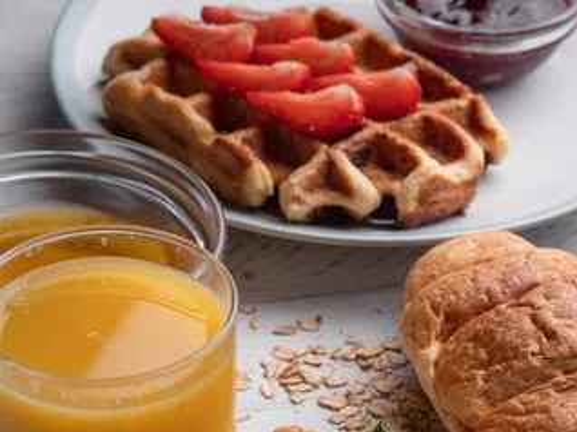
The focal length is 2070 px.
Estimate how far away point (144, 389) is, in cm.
53.7
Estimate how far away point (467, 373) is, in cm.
62.0
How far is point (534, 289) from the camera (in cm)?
63.2
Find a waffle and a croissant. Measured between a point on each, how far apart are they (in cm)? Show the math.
Waffle: pixel (298, 160), depth ~ 71.2 cm
Croissant: pixel (557, 396), depth ~ 60.6 cm
Gap across the image ~ 11.9 cm
Depth gap = 71.2 - 60.6 = 10.6 cm
Straight-line distance = sqrt(gap across the image**2 + depth gap**2) = sqrt(11.9**2 + 10.6**2) = 15.9 cm
